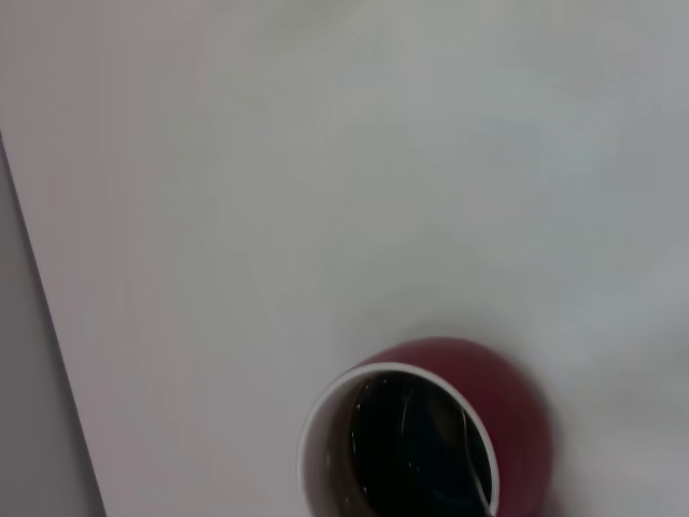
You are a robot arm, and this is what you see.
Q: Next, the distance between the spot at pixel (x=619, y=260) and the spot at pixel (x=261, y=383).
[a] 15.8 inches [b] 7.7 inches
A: [b]
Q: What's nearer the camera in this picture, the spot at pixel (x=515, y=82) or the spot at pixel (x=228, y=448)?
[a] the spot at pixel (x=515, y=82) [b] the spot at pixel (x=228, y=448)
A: [a]
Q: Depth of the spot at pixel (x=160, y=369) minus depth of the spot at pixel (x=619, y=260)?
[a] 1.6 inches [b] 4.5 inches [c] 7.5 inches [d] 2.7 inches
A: [b]
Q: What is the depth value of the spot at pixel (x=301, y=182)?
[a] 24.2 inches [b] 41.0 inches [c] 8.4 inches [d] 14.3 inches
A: [d]
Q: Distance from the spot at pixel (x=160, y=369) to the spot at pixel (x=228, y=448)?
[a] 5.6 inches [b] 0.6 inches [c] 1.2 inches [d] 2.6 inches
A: [d]
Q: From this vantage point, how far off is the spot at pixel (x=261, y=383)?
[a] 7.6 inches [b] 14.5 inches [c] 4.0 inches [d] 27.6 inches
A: [b]
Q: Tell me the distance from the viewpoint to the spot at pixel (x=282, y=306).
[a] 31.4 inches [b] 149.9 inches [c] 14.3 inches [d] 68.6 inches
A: [c]
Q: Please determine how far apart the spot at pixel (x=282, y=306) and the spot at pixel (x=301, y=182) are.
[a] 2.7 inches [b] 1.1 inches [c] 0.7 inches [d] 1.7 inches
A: [a]
